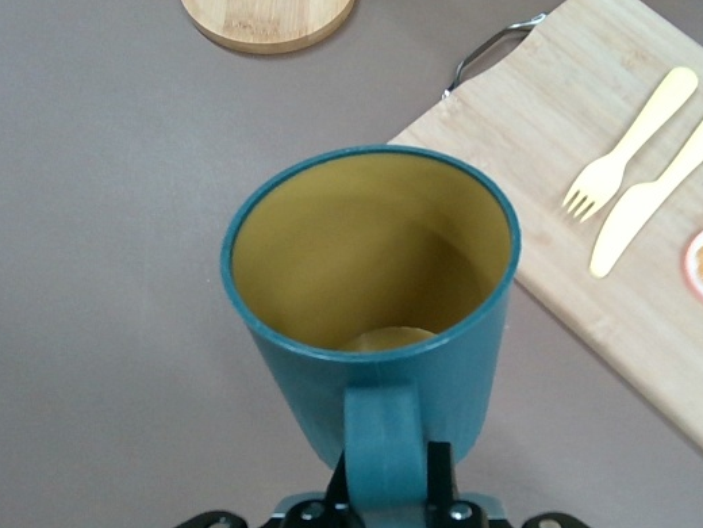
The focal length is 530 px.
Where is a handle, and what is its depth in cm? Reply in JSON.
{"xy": [679, 83], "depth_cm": 37.5}
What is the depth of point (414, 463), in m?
0.12
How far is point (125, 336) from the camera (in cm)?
32.2
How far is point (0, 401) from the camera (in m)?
0.31
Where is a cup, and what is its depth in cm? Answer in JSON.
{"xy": [369, 259], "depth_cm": 19.4}
